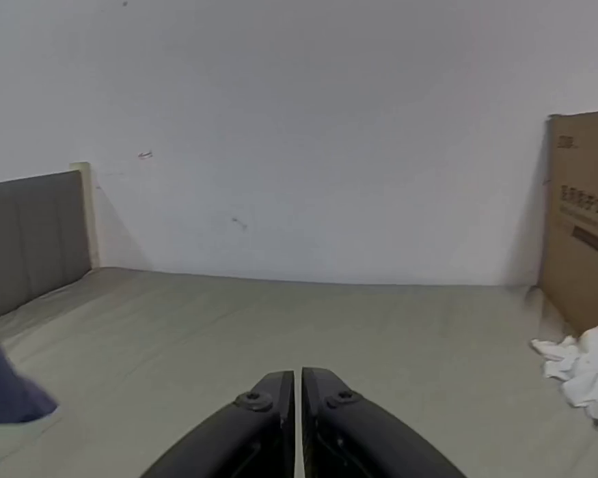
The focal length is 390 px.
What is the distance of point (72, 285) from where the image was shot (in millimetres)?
1140

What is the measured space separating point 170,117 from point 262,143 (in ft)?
1.08

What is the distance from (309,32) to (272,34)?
112 mm

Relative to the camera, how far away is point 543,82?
0.90 m

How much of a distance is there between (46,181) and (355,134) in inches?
38.75

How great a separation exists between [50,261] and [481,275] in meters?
1.35

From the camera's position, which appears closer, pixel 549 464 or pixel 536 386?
pixel 549 464

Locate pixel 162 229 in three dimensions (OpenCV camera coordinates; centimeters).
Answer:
(-46.6, -2.7, 128.2)

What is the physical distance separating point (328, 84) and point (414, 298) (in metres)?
0.64

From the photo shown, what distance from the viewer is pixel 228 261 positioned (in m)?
1.25

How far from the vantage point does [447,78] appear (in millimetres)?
965

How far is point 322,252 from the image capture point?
117.2 cm

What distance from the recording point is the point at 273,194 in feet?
3.81

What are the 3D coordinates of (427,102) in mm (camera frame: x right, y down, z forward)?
(358, -375, 996)

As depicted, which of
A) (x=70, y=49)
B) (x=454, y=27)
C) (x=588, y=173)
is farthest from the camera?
(x=70, y=49)

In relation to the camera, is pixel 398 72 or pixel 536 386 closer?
pixel 536 386

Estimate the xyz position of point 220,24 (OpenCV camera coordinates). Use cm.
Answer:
(-24.7, -65.8, 106.3)

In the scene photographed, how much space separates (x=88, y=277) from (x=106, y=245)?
0.17 m

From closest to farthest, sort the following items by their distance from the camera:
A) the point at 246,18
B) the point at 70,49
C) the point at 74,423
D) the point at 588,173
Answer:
1. the point at 74,423
2. the point at 588,173
3. the point at 246,18
4. the point at 70,49

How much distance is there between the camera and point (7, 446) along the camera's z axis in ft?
1.42

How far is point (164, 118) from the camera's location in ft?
3.88

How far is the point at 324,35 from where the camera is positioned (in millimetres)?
1007

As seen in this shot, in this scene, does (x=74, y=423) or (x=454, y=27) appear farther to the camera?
(x=454, y=27)
